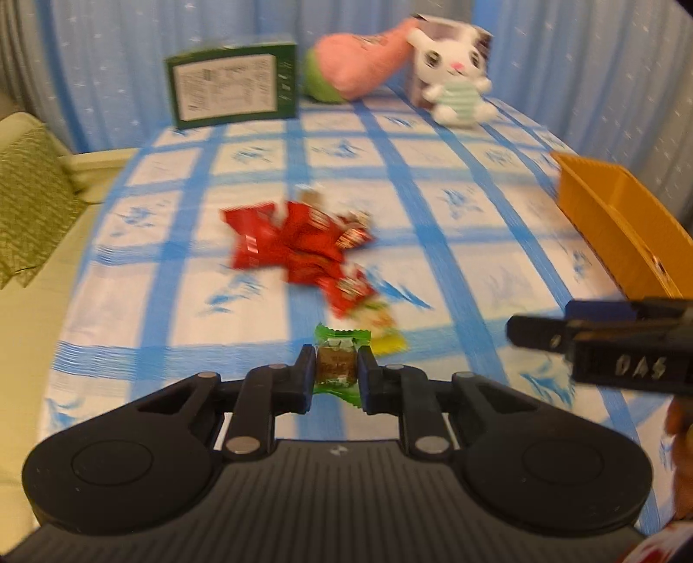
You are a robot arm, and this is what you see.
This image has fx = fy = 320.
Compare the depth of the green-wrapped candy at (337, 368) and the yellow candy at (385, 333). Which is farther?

yellow candy

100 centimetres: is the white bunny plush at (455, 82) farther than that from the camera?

Nope.

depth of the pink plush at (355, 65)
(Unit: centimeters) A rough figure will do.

46

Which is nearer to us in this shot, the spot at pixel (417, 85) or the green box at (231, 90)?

green box at (231, 90)

